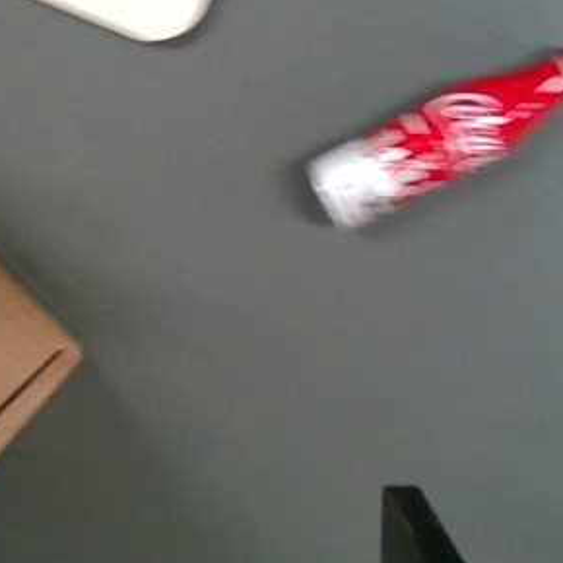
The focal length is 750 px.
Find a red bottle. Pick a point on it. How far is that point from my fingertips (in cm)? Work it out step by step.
Where the fingertips would meet: at (154, 501), depth ≈ 15.5 cm
Red bottle: at (461, 132), depth ≈ 47.0 cm
Forward = object depth - fingertip depth = 47.0 - 15.5 = 31.5 cm
Right of the fingertips ≈ 17.3 cm
Down from the fingertips ≈ -12.3 cm
Distance = sqrt(forward^2 + right^2 + down^2) = sqrt(31.5^2 + 17.3^2 + (-12.3)^2) = 38.0 cm
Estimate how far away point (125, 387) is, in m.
0.590
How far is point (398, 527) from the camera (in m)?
0.127
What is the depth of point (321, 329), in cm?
55.6
